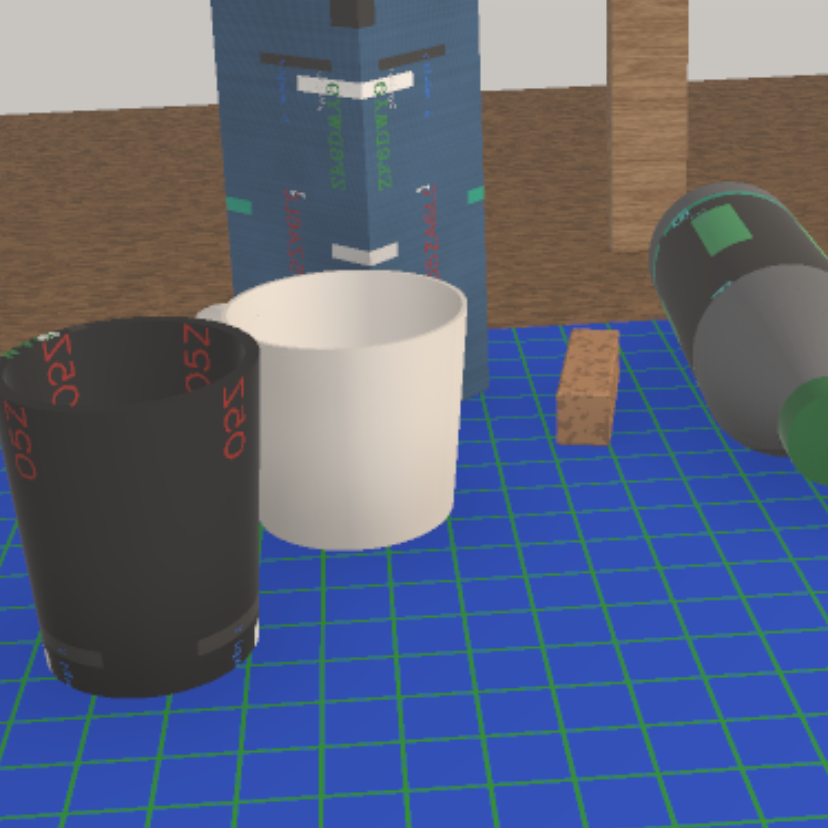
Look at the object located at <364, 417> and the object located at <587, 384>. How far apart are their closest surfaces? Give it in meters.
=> 0.045
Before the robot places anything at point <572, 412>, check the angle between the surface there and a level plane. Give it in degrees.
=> 90
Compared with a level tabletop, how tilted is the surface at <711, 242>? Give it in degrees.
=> 33
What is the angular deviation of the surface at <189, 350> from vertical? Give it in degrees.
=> 4
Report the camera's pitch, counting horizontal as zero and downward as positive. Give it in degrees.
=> 23
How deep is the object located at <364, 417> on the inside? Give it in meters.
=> 0.059
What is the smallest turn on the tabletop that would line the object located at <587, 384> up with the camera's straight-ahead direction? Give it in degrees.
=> 11
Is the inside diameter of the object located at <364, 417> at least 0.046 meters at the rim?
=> yep
